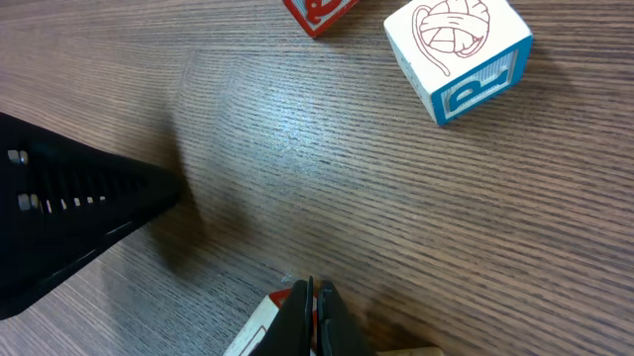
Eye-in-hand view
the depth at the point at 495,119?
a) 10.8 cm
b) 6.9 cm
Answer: a) 10.8 cm
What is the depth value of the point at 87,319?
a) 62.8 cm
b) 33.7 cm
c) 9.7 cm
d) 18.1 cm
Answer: d) 18.1 cm
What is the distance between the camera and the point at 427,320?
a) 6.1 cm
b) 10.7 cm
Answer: b) 10.7 cm
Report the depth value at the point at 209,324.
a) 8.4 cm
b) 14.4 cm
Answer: b) 14.4 cm
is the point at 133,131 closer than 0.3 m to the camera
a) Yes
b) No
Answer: a) Yes
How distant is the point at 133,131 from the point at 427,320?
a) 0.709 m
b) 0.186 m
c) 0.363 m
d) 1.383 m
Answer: b) 0.186 m
